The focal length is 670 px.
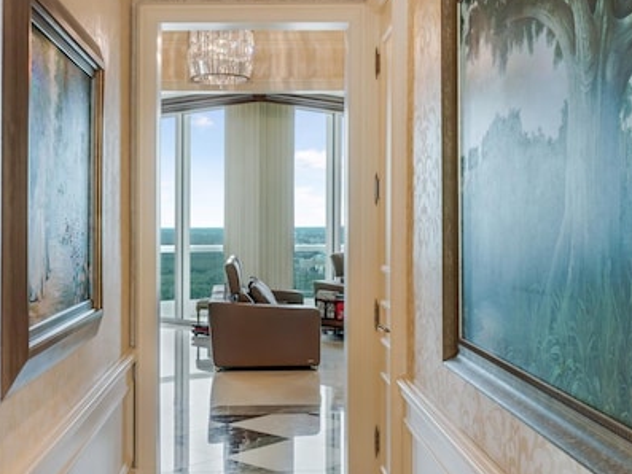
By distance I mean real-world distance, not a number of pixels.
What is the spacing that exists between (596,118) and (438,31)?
39.7 inches

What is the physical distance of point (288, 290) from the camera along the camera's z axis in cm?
847

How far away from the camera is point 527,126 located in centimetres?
136

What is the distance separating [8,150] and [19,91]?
0.51ft

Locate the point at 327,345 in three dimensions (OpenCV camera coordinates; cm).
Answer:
(11, 117, 725)

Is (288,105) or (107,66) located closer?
(107,66)

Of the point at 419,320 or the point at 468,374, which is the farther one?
the point at 419,320

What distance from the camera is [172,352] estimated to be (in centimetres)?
684

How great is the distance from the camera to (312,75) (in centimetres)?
537

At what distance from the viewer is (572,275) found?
3.96 feet

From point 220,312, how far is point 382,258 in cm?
308

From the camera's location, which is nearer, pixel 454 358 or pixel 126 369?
pixel 454 358

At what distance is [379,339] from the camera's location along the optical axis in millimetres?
3145

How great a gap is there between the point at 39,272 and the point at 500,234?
1138mm

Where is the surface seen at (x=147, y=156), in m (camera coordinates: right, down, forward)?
(-0.78, -0.37, 3.02)

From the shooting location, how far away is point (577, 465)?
4.01ft

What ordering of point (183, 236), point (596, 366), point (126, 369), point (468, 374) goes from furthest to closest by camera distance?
1. point (183, 236)
2. point (126, 369)
3. point (468, 374)
4. point (596, 366)

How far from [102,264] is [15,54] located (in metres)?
1.09

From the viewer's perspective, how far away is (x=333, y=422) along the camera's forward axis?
14.8 feet

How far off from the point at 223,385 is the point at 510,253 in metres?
4.31

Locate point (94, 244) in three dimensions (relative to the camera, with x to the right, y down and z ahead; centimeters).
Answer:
(-78, 3, 229)

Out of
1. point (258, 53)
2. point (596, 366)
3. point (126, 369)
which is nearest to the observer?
point (596, 366)

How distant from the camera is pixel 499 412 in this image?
1596 mm
